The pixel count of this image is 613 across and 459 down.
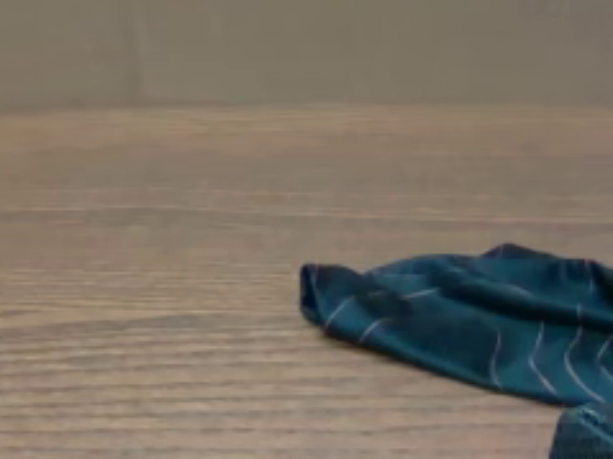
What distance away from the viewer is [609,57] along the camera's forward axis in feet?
2.026

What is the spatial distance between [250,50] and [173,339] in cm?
27.8

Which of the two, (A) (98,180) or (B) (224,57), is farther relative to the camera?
(B) (224,57)

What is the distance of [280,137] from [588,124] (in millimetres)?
209

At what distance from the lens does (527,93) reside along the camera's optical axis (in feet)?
2.071

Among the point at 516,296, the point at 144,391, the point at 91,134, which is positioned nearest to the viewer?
the point at 144,391

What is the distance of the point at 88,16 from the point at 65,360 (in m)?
0.302

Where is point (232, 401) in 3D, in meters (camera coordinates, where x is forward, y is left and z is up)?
(0.365, 0.033, -0.073)

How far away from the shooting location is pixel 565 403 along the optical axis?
0.369m

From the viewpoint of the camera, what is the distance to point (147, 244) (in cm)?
46.3

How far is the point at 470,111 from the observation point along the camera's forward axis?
2.031 feet

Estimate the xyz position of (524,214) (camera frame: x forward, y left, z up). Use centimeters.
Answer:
(50.1, -12.0, 1.0)

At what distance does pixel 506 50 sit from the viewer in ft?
2.007

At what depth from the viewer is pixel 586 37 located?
1.996ft

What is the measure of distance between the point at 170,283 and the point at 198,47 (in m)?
0.234

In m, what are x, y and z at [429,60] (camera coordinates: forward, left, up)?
(0.615, -0.086, 0.123)

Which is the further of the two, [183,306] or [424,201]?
[424,201]

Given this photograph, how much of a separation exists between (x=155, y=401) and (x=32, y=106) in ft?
1.134

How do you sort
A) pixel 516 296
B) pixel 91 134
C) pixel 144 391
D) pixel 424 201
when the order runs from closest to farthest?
1. pixel 144 391
2. pixel 516 296
3. pixel 424 201
4. pixel 91 134

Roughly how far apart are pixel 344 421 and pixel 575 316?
0.115 metres

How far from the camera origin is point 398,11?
59.3 cm

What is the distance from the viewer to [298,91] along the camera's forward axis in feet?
2.051

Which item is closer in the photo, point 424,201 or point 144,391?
point 144,391
